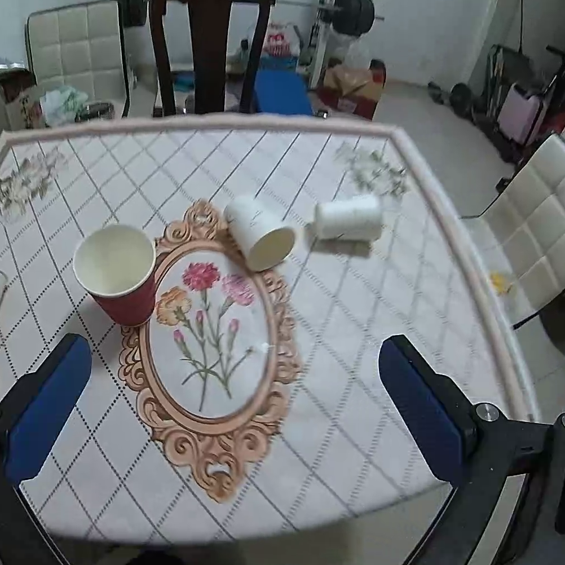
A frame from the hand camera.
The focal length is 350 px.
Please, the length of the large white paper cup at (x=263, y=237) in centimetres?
10.5
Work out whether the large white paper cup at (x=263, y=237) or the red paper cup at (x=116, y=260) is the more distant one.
large white paper cup
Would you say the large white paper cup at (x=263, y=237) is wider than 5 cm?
Yes.
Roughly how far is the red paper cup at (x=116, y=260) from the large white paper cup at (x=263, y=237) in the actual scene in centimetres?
18.0
